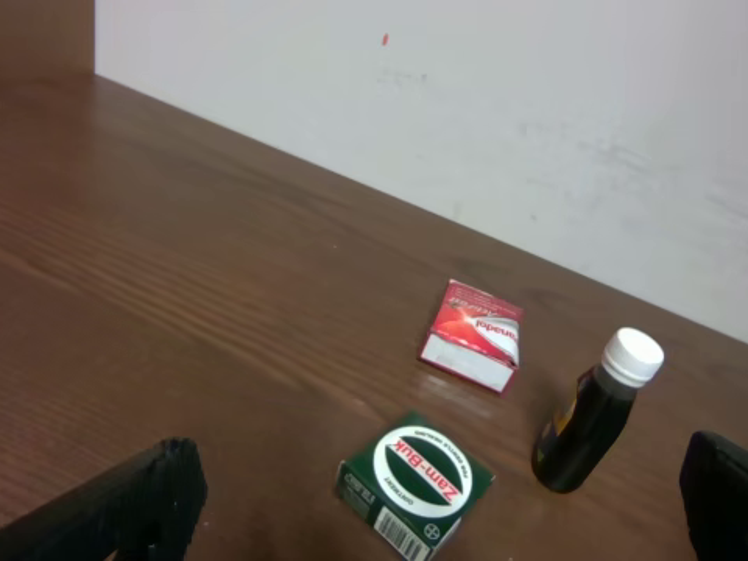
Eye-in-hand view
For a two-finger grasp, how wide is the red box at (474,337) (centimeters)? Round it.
7 cm
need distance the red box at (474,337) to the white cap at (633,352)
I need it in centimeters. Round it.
12 cm
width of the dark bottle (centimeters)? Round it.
3 cm
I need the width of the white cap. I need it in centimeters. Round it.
3 cm
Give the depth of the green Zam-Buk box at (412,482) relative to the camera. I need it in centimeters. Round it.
26 cm
